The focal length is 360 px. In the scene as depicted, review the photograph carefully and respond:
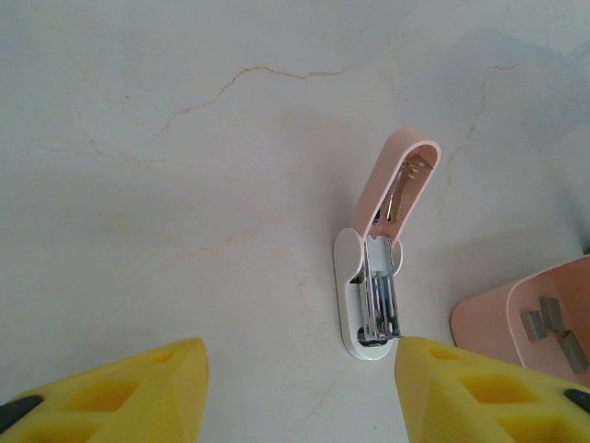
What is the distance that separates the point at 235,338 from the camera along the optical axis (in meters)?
0.16

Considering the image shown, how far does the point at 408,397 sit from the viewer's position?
0.08m

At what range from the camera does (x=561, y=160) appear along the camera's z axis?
1.093 ft

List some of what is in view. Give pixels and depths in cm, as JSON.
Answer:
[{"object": "small stapler", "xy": [372, 293], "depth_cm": 17.9}, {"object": "salmon-pink tray", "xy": [489, 318], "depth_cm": 18.7}]

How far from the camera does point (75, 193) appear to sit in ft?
0.51

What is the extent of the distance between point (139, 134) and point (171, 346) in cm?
12.3

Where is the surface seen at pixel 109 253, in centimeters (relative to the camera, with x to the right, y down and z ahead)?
(-7.9, 1.4, 15.3)

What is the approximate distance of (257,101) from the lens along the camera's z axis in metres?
0.21

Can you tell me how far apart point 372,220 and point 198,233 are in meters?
0.08

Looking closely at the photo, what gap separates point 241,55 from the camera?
0.709ft

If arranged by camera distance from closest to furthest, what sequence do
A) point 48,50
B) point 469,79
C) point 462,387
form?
point 462,387
point 48,50
point 469,79

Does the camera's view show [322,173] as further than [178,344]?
Yes

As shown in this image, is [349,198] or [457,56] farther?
[457,56]

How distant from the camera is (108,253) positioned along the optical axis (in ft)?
0.50

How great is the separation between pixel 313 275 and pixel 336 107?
0.370 ft

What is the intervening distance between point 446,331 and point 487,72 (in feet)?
0.80

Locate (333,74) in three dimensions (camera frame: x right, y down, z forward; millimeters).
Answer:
(25, -98, 243)

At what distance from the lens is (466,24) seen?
34.0 cm
